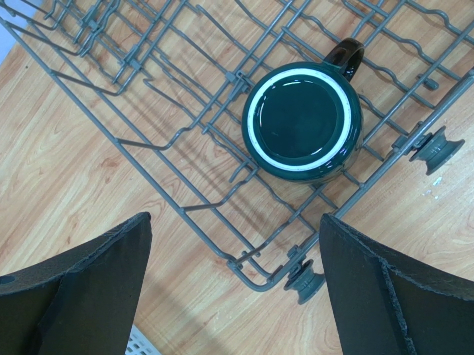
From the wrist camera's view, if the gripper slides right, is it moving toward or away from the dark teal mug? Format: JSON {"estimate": "toward"}
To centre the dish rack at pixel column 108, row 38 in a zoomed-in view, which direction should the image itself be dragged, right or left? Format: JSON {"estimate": "right"}
